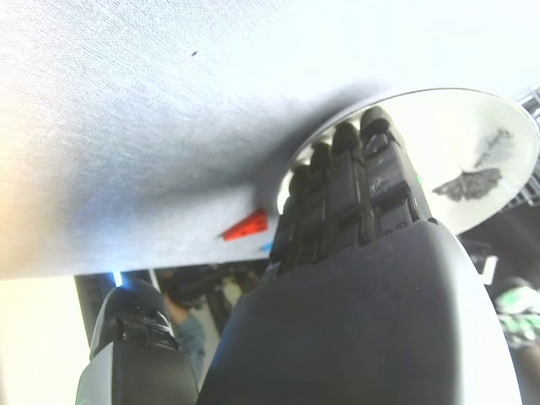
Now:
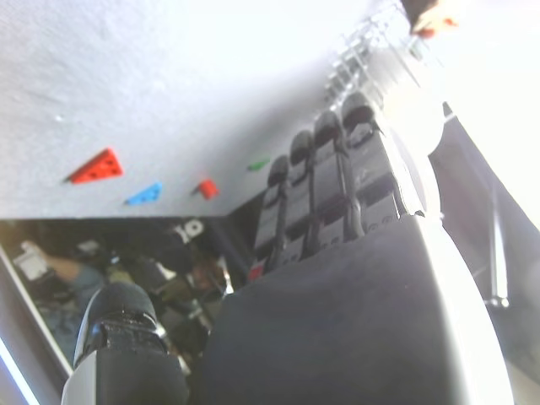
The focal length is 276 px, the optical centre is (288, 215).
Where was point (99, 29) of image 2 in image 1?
[287, 105]
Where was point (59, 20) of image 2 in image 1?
[251, 101]
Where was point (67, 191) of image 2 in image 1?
[217, 244]
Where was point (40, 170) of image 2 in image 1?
[200, 230]
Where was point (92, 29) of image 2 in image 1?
[280, 106]
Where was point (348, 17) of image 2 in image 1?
out of view
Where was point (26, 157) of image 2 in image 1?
[191, 221]
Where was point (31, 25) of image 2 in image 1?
[223, 109]
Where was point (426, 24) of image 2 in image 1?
out of view
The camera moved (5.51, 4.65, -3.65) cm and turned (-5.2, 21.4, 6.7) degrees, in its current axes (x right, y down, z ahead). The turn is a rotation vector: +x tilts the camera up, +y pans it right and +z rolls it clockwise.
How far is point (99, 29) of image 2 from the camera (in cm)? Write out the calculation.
Match in image 1: (287, 105)
Lens distortion: small
Without the rotation = (287, 105) rotated by (5.2, -21.4, -6.7) degrees = (159, 71)
Shift in x = 159 - 99 = 60 px
Pixels from centre = 159 - 288 = -129 px
Depth = (focal length · move right - pixels from centre · move ahead) / shift = (276 · 5.51 - (-129) · (-3.65)) / 60 = (1520.76 - 470.85) / 60 = 1049.91 / 60 = 17.5 cm
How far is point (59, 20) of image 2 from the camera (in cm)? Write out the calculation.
Match in image 1: (251, 101)
Lens distortion: too large to triangulate
Estimated depth ≈ 14.7 cm
